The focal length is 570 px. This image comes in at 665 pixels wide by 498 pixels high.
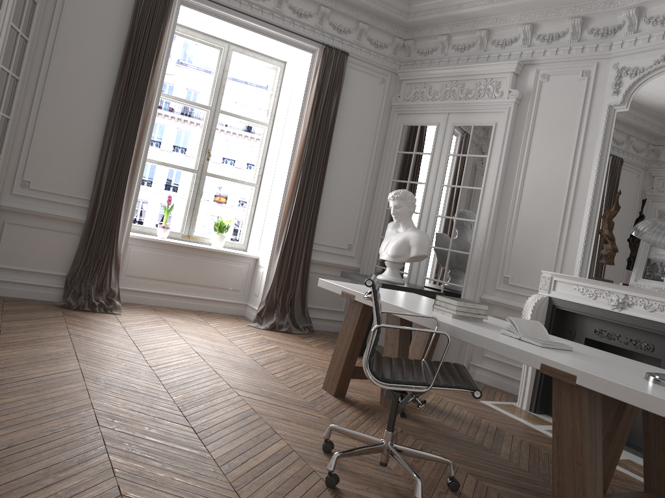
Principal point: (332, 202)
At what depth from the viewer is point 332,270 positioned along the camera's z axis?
21.6 feet

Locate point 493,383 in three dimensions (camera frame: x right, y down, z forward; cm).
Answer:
(150, 168, 532)

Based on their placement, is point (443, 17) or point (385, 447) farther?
point (443, 17)

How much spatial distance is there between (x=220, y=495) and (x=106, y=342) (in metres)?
2.27

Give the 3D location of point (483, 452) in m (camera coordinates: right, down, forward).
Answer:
(0.89, 1.48, 3.39)

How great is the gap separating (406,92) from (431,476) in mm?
4660

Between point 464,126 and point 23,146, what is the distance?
13.9ft

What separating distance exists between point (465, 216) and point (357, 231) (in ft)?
4.56

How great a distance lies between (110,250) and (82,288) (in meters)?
0.42

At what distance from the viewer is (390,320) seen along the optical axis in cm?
407

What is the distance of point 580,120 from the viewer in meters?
5.23

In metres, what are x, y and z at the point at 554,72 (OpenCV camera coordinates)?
(2.12, -1.25, 5.49)

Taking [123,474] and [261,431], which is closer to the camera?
[123,474]

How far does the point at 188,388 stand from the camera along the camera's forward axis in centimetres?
347

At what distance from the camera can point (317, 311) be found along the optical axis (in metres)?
6.52

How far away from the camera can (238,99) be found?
31.4ft

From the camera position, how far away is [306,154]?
6242mm

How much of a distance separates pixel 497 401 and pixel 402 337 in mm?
1409

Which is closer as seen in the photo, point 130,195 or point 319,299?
point 130,195

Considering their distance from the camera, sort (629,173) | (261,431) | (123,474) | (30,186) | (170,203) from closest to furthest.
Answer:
(123,474) < (261,431) < (629,173) < (30,186) < (170,203)

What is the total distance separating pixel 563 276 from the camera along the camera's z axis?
4.60 meters

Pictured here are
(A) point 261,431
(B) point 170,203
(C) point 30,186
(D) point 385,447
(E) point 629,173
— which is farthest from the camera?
(B) point 170,203

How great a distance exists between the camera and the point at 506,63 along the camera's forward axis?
18.8ft
